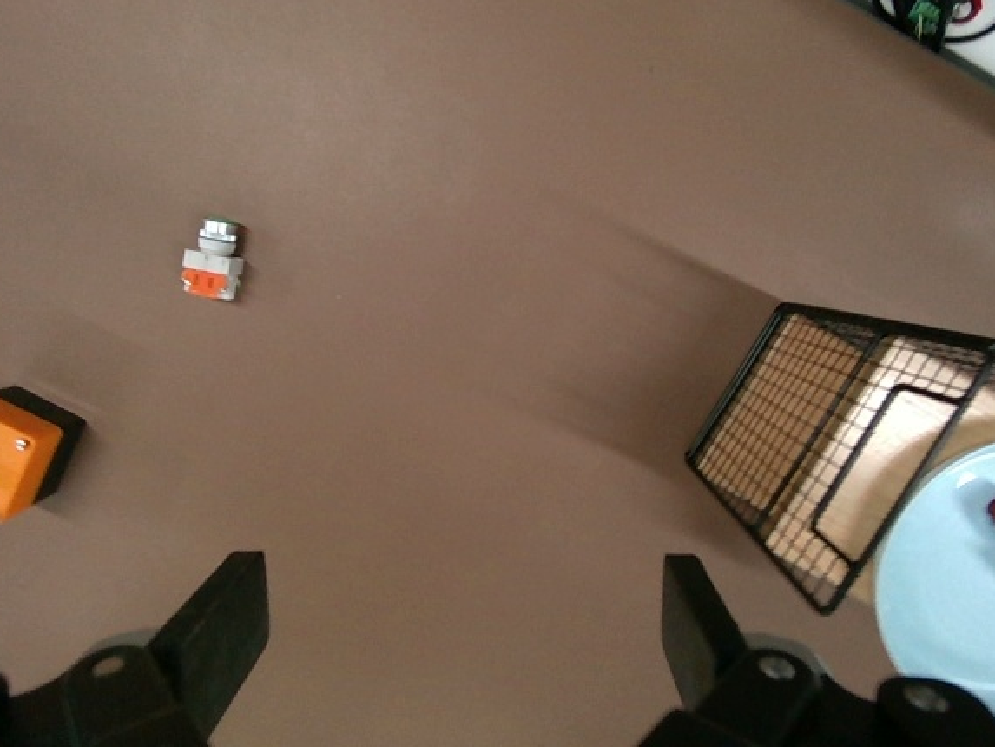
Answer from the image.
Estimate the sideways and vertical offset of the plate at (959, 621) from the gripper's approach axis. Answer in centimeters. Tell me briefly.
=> It's 29.3 centimetres right and 13.7 centimetres down.
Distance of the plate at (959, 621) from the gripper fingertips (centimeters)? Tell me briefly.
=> I estimate 40.4 centimetres.
